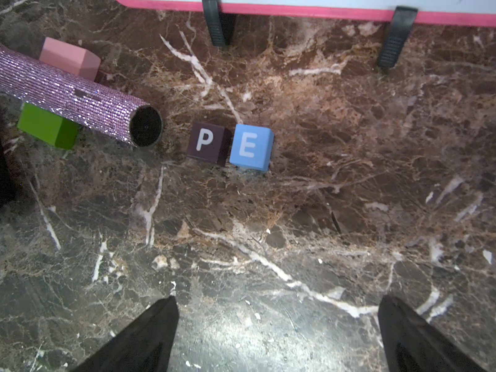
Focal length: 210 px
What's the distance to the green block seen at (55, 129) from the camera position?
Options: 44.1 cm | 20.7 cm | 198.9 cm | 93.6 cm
20.7 cm
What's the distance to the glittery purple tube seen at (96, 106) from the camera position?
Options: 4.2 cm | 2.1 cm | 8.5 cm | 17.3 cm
17.3 cm
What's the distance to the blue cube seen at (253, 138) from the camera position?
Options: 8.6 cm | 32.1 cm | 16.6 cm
16.6 cm
